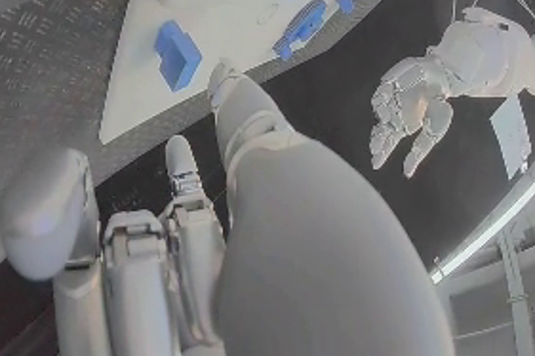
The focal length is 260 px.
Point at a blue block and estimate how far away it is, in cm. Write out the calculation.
Location: (179, 56)
Endpoints: (161, 63), (194, 43)
Apparent size = sqrt((194 - 161)^2 + (63 - 43)^2) = 39 px
Physical size ≈ 2.0 cm
Depth = focal length * physical size / apparent size = 260 * 2.0 / 39 = 13.3 cm
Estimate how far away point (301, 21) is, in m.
0.27
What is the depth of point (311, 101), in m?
1.14
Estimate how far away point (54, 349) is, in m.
0.49
